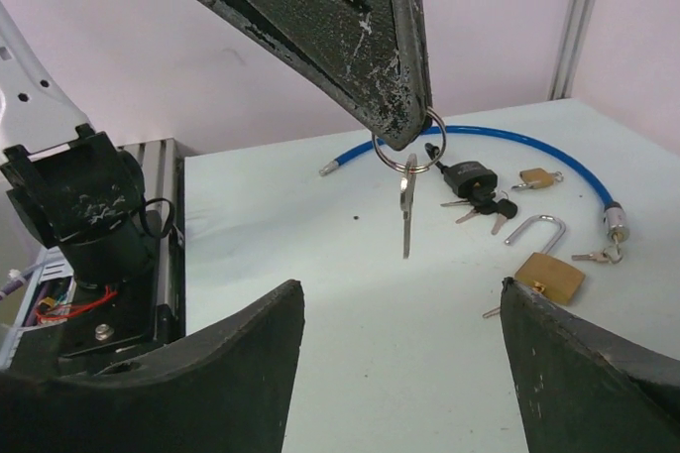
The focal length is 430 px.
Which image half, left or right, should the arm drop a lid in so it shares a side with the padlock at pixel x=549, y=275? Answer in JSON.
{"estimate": "right"}
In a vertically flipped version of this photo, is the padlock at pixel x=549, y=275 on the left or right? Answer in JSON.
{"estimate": "right"}
